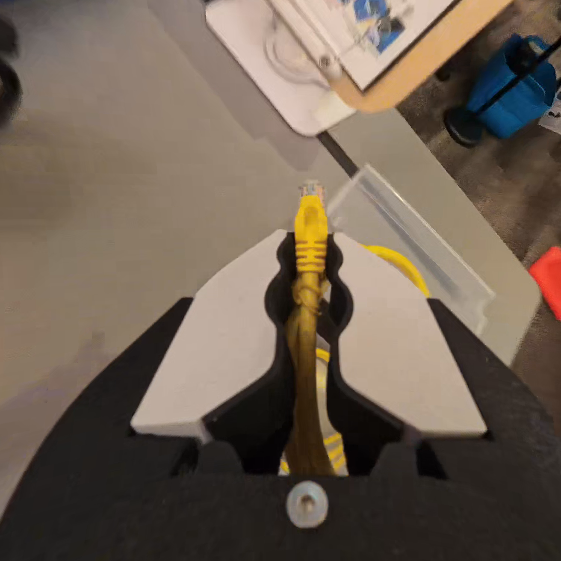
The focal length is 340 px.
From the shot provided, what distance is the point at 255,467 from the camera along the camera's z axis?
31.2 cm

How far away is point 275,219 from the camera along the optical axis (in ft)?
1.380

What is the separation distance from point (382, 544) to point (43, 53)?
1.653 feet

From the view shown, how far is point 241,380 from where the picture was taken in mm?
73

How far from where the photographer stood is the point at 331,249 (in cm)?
11.4

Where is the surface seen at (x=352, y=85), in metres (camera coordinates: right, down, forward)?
(0.079, -0.206, 0.347)

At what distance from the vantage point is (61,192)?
1.149 feet

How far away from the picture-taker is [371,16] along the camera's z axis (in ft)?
1.032

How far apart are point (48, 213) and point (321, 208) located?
320 millimetres

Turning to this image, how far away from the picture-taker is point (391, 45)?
0.316m

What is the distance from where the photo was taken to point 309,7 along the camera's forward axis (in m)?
0.334

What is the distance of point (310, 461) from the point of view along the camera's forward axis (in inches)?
4.11

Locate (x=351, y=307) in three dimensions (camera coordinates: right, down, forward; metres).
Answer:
(0.020, 0.007, 0.089)

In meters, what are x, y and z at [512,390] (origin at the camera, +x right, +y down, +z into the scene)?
(0.048, 0.022, 0.067)

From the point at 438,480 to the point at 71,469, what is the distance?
0.192 ft
